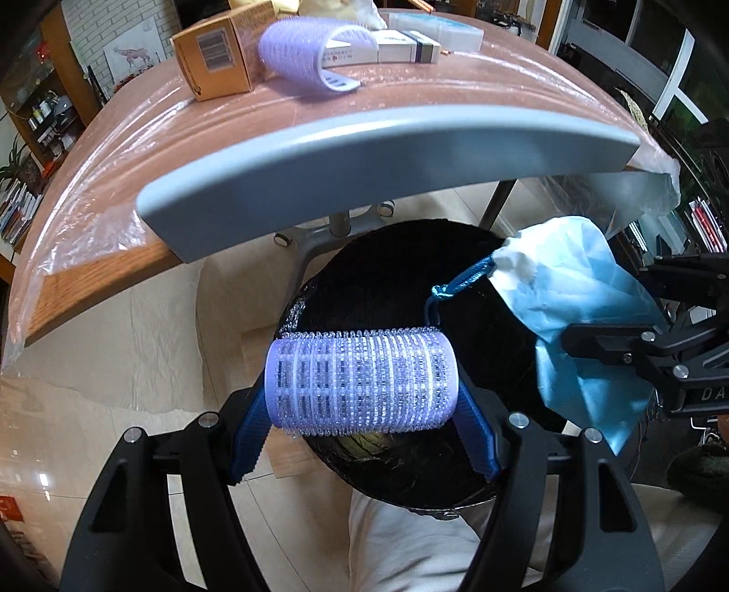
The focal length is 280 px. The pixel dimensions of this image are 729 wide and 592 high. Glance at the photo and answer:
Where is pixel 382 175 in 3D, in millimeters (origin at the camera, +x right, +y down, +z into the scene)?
(7, -43, 92)

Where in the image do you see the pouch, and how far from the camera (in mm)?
(578, 296), 105 mm

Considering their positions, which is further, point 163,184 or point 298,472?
point 298,472

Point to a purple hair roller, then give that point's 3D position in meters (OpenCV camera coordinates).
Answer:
(360, 373), at (0.000, 0.025, 0.092)

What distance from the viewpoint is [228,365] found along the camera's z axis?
2.809 ft

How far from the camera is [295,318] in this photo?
194 mm

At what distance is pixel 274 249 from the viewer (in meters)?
1.02

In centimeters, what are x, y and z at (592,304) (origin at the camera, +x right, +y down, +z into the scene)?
(11.2, 0.3, 10.1)

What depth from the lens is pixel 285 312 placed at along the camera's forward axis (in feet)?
0.65

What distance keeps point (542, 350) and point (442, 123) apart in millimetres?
115

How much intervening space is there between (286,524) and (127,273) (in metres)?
0.96

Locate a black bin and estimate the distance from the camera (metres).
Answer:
(387, 282), 0.232 metres

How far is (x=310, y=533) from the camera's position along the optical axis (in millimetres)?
653

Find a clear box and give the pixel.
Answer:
[437, 27]

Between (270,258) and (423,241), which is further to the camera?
(270,258)

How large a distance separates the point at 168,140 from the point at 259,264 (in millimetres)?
929

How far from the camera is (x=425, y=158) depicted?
0.09 m

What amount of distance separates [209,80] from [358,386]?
7.51 inches

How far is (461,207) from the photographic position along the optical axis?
3.583 ft

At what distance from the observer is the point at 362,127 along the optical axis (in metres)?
0.08

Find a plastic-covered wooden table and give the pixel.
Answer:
[456,91]

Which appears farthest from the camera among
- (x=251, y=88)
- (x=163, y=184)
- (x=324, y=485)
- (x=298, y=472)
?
(x=324, y=485)

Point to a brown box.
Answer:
(214, 54)
